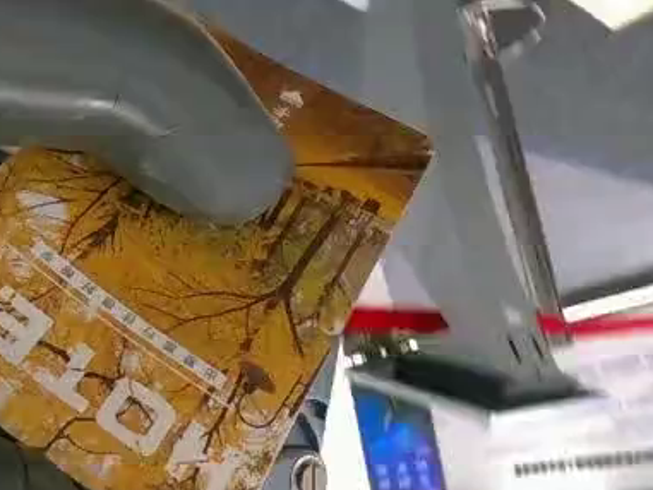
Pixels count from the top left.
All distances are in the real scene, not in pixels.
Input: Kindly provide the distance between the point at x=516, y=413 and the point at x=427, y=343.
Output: 0.22 meters.
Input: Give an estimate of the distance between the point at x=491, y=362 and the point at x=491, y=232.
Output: 0.23 meters.
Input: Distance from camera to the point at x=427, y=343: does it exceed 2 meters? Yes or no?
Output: No.
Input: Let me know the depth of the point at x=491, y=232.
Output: 1.34 meters.
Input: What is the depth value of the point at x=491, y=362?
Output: 1.27 meters.
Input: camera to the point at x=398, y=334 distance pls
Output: 1.29 meters.
